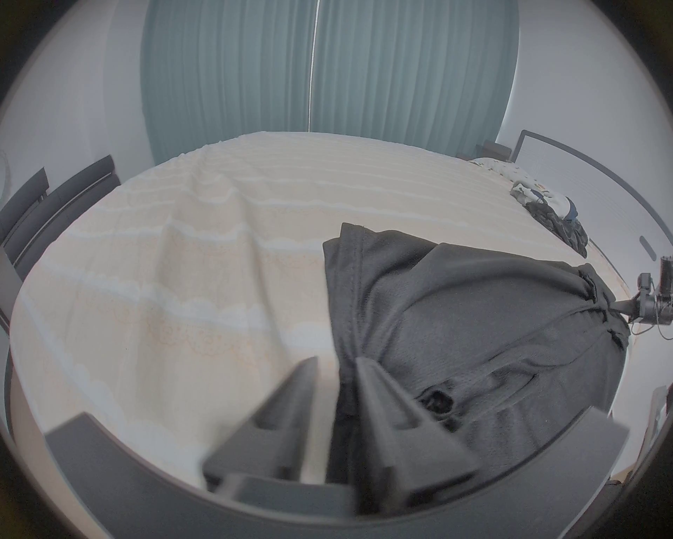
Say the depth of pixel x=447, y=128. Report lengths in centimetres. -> 118.1 cm
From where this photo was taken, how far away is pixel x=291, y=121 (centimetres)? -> 118.2 cm
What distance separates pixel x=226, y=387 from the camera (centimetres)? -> 6.9 cm
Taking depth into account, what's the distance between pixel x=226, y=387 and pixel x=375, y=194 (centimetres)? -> 26.8 cm
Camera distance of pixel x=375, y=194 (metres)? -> 0.250 m
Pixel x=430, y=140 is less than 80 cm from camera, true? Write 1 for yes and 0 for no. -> 0
